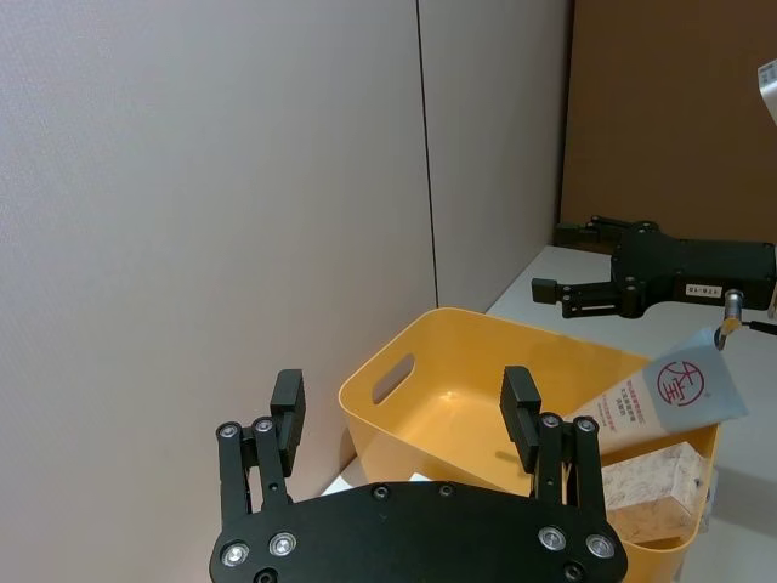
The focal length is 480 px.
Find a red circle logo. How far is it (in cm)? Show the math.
Position in the image: (681, 379)
Opposite edges: (657, 383), (704, 383)
Apparent size = 704 - 657 = 47 px
Physical size ~ 3.8 cm
Depth = focal length * physical size / apparent size = 480 * 3.8 / 47 = 38.8 cm
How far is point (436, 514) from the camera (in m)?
0.123
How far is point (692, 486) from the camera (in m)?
0.352
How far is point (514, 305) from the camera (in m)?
0.774
